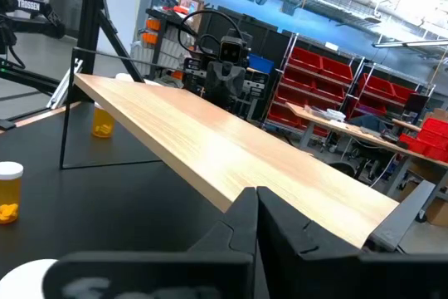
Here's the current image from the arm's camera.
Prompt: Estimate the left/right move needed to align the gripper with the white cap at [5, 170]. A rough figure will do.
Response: I need to move sideways to line up with the white cap at [5, 170], and the move is 23 cm left.

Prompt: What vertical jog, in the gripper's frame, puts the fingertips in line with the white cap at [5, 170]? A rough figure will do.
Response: The up/down move of the end effector in its own frame that lines it up with the white cap at [5, 170] is 6 cm down.

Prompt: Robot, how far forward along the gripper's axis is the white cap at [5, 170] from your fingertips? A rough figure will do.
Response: Along the gripper's pointing direction, the white cap at [5, 170] lies ahead of the fingertips by 15 cm.

